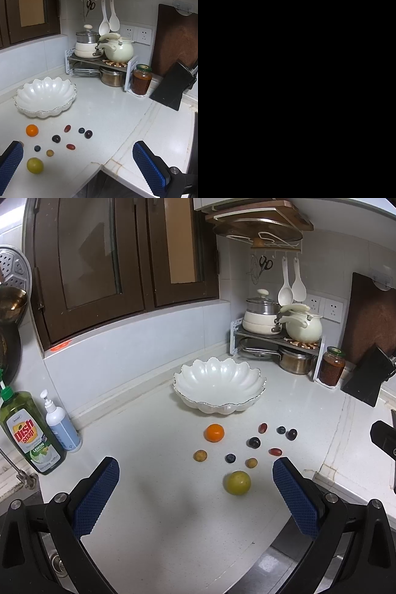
Q: Length of the straight line joining pixel [17, 13] and pixel [113, 185]?
[A] 450 mm [B] 922 mm
A: B
Q: Of pixel [47, 88] and pixel [20, 156], is the latter farther from the camera?
[A] Yes [B] No
A: B
Q: Give the 3D distance separating pixel [47, 54] and the white scalloped bowl at pixel [44, 95].
[A] 552 mm [B] 263 mm
A: B
Q: How far back from the lens is pixel [153, 126]?
[A] 770 mm [B] 503 mm [C] 1179 mm
A: B
Q: which is deeper the yellow-green round fruit at pixel [34, 165] or the white scalloped bowl at pixel [44, 95]
[A] the white scalloped bowl [B] the yellow-green round fruit
A: A
Q: Guess how far pixel [124, 118] is from the lens.
[A] 535 mm [B] 1163 mm
A: A
Q: Along the viewing direction, how far away is pixel [47, 54]?
[A] 1150 mm [B] 713 mm
A: B
